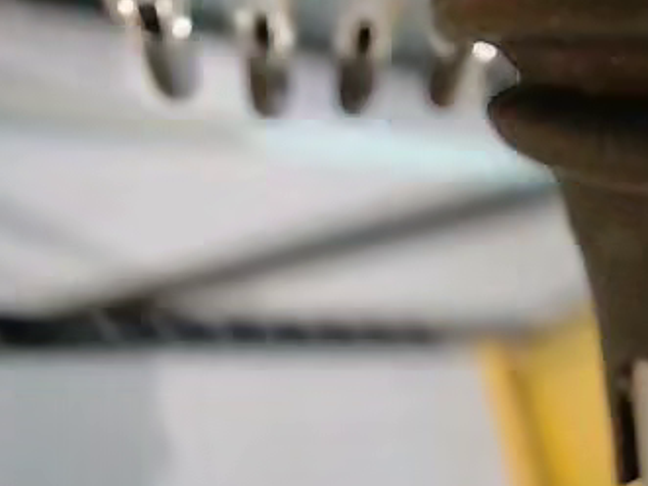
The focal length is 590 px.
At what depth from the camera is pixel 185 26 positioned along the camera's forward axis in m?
0.148

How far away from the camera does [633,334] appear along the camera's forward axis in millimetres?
97

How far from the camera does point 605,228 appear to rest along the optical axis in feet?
0.273

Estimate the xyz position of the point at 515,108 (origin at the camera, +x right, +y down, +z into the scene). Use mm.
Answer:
(26, -18, 81)

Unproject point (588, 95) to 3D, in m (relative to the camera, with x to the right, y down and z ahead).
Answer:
(0.031, -0.017, 0.071)

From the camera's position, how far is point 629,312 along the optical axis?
0.093 metres

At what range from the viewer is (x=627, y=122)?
67 mm

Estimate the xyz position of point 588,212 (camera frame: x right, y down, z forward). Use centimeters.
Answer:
(3.7, -0.4, 8.5)

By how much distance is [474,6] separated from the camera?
7.4 centimetres

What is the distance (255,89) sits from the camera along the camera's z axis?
0.535 feet

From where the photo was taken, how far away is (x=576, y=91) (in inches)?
2.83

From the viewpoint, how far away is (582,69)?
0.225ft
